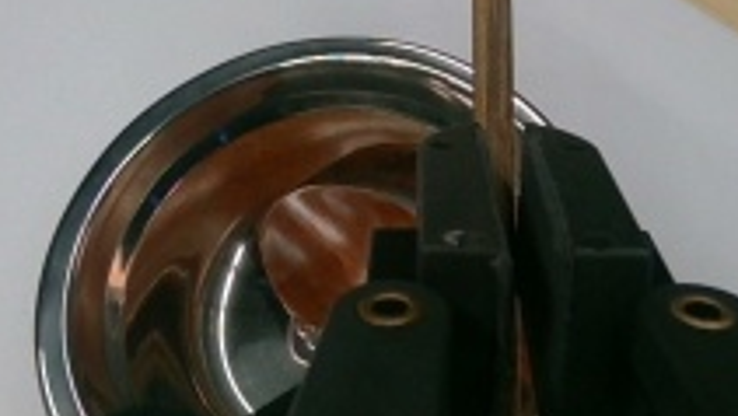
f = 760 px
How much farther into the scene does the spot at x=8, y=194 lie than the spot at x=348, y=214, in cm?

3.7

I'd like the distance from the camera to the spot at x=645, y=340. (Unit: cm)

6.8

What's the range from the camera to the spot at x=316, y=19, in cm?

29.0

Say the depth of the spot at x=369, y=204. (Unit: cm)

22.8

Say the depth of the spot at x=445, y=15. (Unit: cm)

28.5

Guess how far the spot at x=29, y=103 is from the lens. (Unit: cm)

28.1

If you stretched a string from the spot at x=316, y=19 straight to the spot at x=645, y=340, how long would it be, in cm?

24.2

